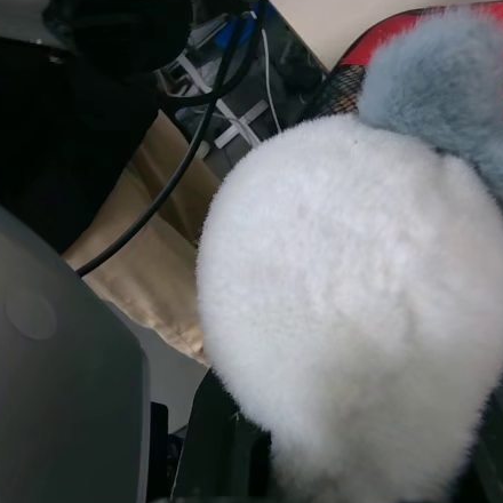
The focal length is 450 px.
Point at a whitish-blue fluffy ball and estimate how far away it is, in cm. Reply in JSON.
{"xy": [358, 304], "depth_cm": 5.6}
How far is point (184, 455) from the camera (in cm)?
6.1
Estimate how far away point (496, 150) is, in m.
0.062
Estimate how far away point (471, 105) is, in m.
0.061
